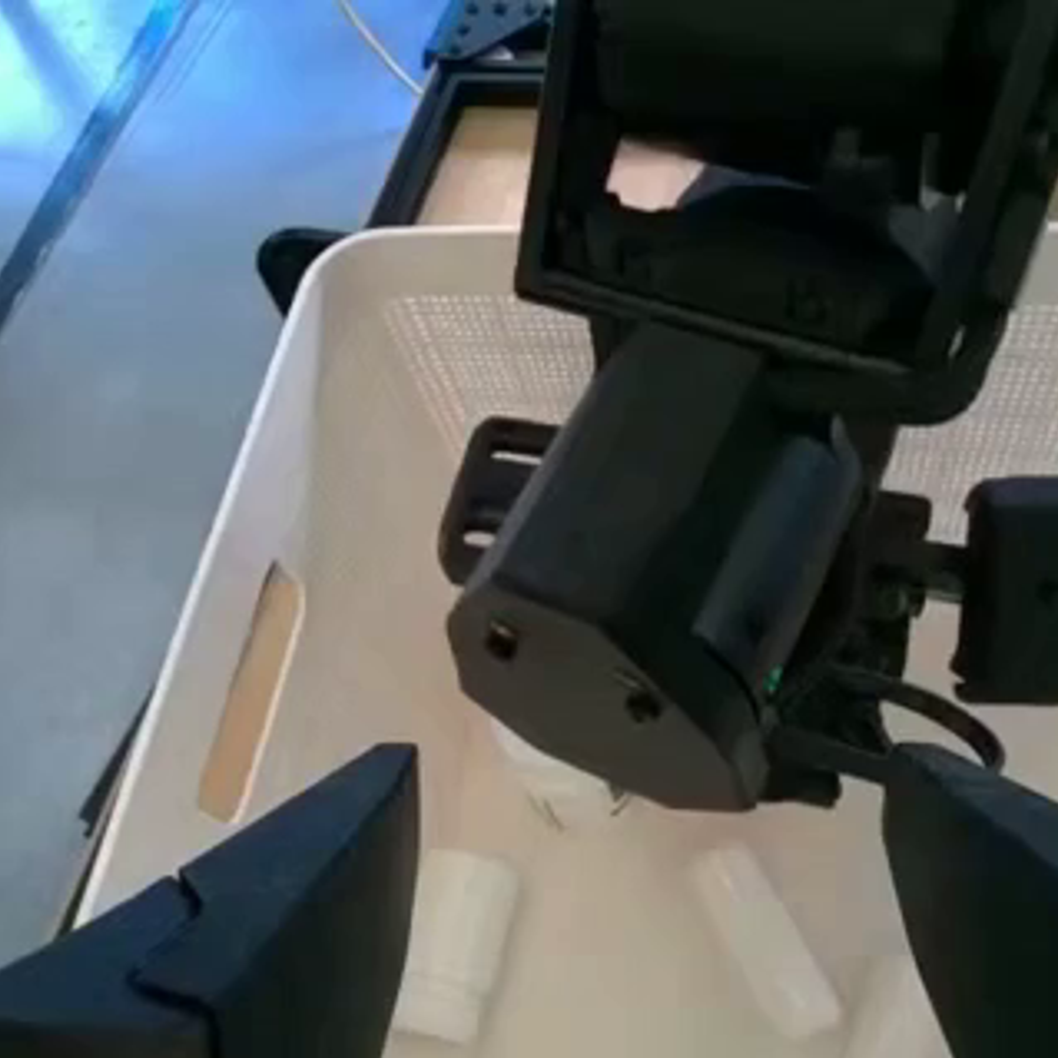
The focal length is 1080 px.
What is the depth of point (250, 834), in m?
0.083
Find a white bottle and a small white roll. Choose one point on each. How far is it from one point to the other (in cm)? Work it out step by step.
White bottle: pixel (734, 893), depth ≈ 43.4 cm
Small white roll: pixel (572, 807), depth ≈ 43.8 cm
Gap across the image ≈ 7.4 cm
Depth gap = 43.8 − 43.4 = 0.4 cm
Total distance = √(gap across the image² + depth gap²) = √(7.4² + 0.4²) = 7.4 cm
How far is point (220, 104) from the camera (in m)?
2.065
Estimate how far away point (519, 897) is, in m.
0.449
